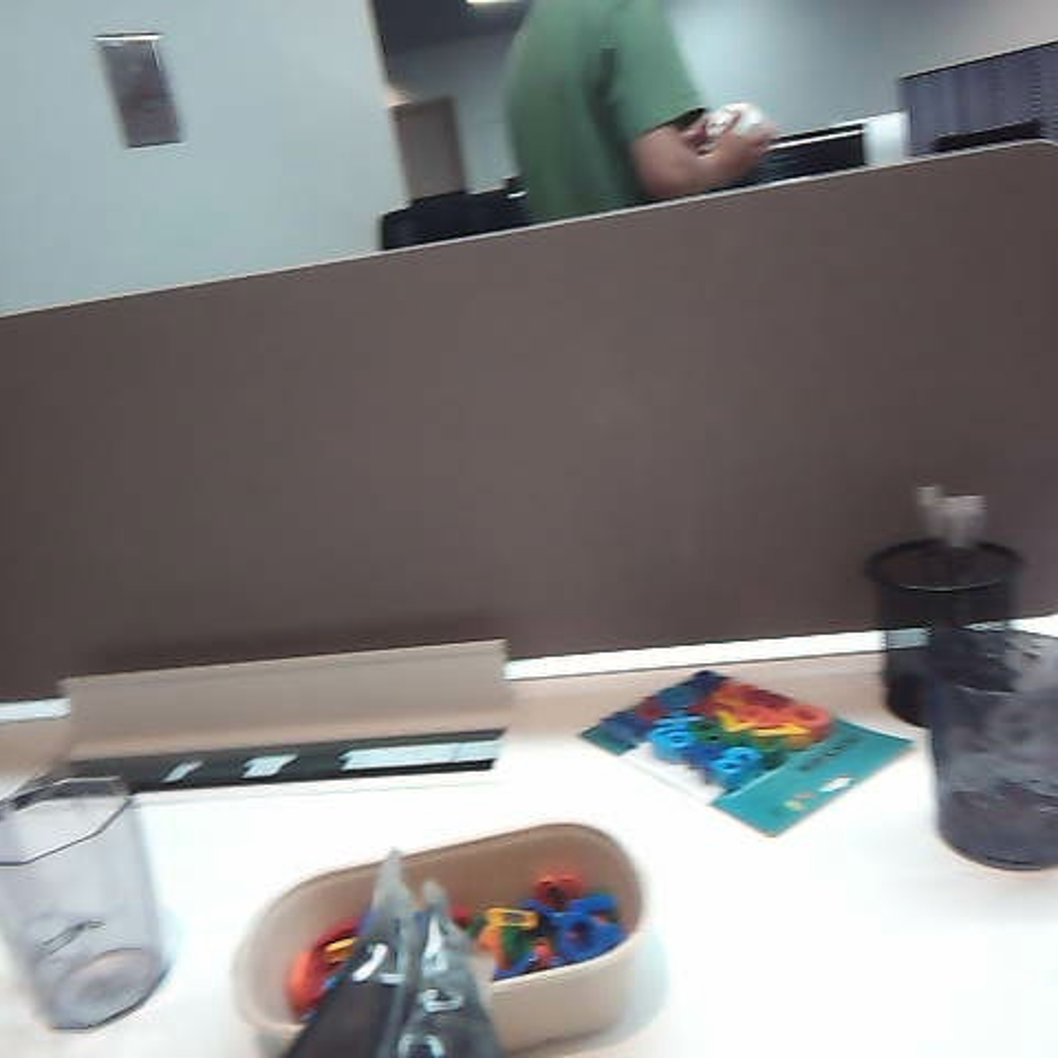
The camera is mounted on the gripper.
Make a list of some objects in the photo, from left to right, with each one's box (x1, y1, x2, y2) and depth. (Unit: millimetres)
1. beige plastic container: [234, 824, 644, 1056]; 423 mm
2. colorful letter magnet pack: [582, 670, 910, 835]; 620 mm
3. black mesh pen holder: [866, 540, 1023, 725]; 617 mm

